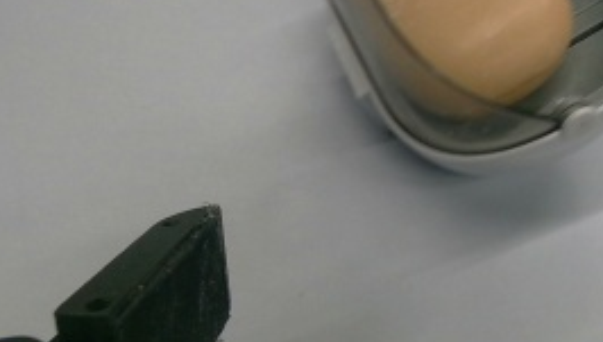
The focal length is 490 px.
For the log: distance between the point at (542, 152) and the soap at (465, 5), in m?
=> 0.050 m
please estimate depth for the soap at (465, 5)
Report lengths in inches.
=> 5.7 in
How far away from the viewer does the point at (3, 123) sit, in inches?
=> 7.5 in
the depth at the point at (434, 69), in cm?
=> 14.3 cm
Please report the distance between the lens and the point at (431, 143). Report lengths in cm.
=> 14.6 cm
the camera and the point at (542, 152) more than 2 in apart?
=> yes
